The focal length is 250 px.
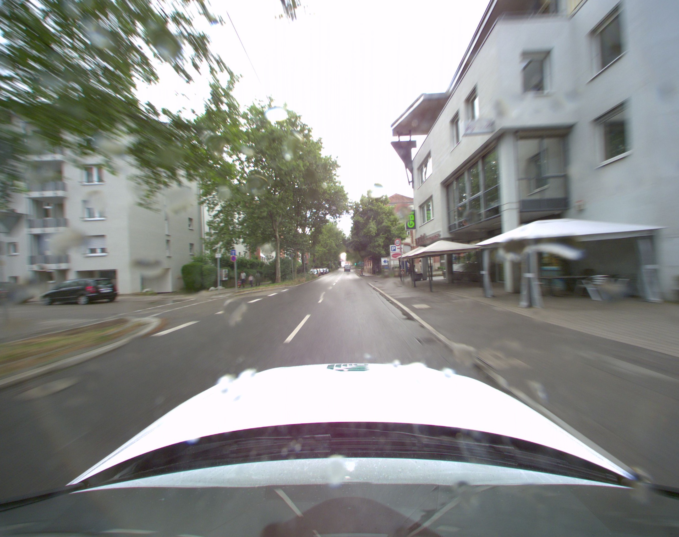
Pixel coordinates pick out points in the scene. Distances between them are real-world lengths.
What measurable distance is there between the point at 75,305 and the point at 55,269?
709 centimetres

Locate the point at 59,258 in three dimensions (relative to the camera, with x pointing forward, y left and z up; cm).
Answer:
(1881, 2111, 65)

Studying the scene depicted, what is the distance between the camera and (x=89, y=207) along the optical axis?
762 inches

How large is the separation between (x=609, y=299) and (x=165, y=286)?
2923cm

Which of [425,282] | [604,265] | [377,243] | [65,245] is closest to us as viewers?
[604,265]

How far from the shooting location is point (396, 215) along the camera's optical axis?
127ft

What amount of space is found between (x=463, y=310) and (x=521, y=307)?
1.69m

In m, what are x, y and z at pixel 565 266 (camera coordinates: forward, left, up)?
(10.29, -8.95, 0.02)

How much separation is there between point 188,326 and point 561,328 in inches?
355

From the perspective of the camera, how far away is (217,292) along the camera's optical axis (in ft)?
66.5

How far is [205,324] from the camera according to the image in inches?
279

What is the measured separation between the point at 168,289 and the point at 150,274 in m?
1.99

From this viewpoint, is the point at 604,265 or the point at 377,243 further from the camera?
the point at 377,243

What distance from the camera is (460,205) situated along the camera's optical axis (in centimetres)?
1507

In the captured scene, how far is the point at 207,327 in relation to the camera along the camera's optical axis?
6.69 m

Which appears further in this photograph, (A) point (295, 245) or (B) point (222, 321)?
(A) point (295, 245)

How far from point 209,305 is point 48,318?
228 inches

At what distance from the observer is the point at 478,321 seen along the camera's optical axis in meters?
6.40

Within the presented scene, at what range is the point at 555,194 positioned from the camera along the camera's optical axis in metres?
11.1

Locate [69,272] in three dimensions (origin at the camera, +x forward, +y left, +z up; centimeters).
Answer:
(1913, 2067, -42)

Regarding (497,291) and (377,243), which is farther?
(377,243)

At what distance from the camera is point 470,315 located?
7184 mm

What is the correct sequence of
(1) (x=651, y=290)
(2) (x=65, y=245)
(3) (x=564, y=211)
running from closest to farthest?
1. (1) (x=651, y=290)
2. (3) (x=564, y=211)
3. (2) (x=65, y=245)
